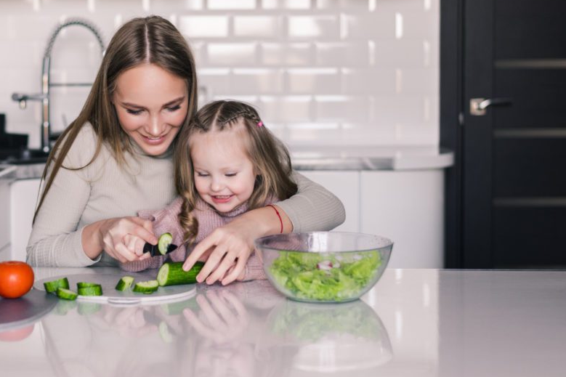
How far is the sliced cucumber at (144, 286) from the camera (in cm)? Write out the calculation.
Opposite edges: (132, 288), (159, 286)
Actual size ≈ 4.2 cm
Apparent size = √((159 - 132)² + (288 - 286)²) = 27 px
Focal length ≈ 830 px
Distance from the camera = focal length · actual size / apparent size = 830 · 4.2 / 27 = 129.1 cm
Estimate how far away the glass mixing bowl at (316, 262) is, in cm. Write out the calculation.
Opposite edges: (256, 248), (392, 248)
Actual size ≈ 21.0 cm
Apparent size = 392 - 256 = 136 px
Distance from the camera = focal length · actual size / apparent size = 830 · 21.0 / 136 = 128.2 cm
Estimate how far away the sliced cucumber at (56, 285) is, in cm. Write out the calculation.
Opposite edges: (44, 289), (69, 282)
Actual size ≈ 4.0 cm
Apparent size = √((69 - 44)² + (289 - 282)²) = 26 px
Distance from the camera = focal length · actual size / apparent size = 830 · 4.0 / 26 = 127.7 cm
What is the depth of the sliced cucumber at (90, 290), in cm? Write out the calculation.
Opposite edges: (77, 290), (102, 290)
Actual size ≈ 4.0 cm
Apparent size = 102 - 77 = 25 px
Distance from the camera = focal length · actual size / apparent size = 830 · 4.0 / 25 = 132.8 cm
